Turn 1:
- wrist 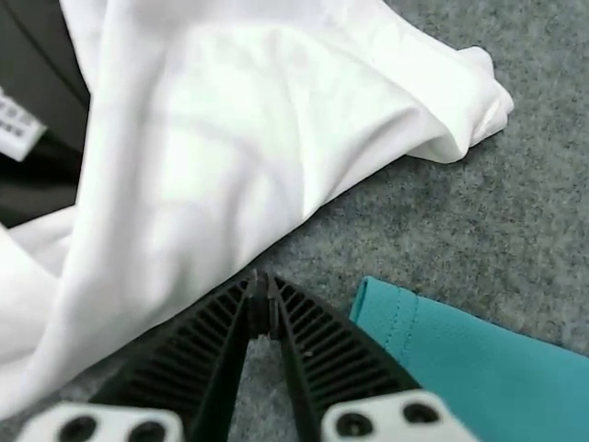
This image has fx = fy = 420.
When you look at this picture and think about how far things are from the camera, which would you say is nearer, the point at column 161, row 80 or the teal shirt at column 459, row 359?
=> the point at column 161, row 80
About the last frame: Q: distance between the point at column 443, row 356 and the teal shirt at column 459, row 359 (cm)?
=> 0.6 cm
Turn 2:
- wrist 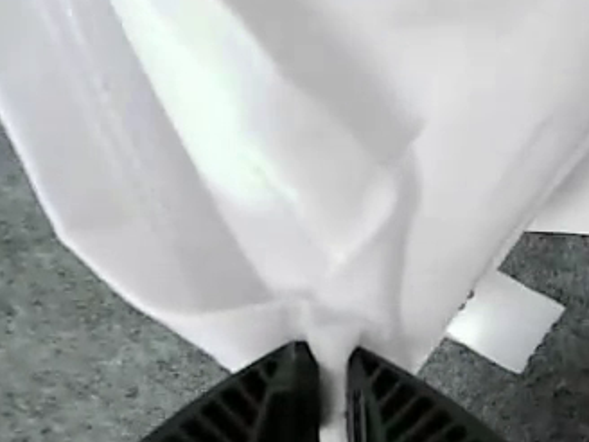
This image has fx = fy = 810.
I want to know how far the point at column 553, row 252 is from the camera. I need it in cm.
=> 17.7 cm
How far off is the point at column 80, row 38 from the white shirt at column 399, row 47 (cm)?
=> 5.9 cm
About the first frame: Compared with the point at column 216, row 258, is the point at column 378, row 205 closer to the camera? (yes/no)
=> no
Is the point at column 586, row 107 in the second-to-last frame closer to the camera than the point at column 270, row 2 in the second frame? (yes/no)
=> no
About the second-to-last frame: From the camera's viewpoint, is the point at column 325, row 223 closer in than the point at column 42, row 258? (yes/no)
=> no
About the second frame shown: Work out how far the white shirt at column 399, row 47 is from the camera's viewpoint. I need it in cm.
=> 15.6 cm
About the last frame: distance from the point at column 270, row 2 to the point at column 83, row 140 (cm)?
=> 4.5 cm
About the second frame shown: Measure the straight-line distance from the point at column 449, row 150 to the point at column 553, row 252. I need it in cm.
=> 3.6 cm
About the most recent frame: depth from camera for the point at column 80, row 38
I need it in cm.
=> 15.2 cm
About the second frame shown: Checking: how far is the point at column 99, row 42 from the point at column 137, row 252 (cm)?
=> 4.3 cm
